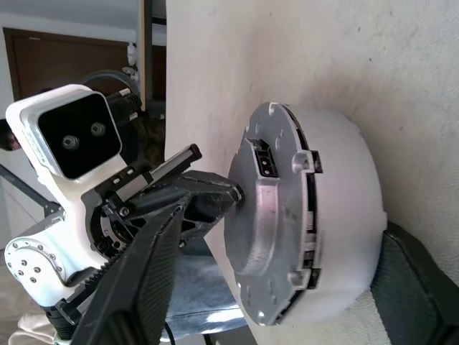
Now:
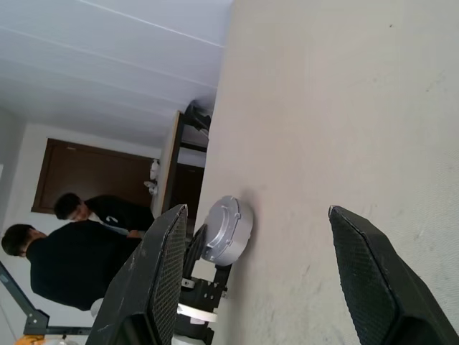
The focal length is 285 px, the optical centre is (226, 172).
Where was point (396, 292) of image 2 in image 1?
on the gripper
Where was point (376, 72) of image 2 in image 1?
out of view
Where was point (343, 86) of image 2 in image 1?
out of view
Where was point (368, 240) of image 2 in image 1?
on the gripper
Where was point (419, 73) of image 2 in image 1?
out of view
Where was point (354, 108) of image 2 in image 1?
out of view
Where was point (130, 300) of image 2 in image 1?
on the gripper
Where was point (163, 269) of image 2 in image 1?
on the gripper
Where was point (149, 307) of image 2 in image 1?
on the gripper
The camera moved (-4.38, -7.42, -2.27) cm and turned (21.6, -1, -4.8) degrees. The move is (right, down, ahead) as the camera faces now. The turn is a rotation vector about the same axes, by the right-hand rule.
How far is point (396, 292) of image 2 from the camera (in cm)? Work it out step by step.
Match in image 1: it moves with the camera, so can't triangulate
Estimated depth ≈ 6.6 cm
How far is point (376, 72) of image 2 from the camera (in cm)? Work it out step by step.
Match in image 1: out of view, so can't triangulate
Estimated depth ≈ 20.0 cm
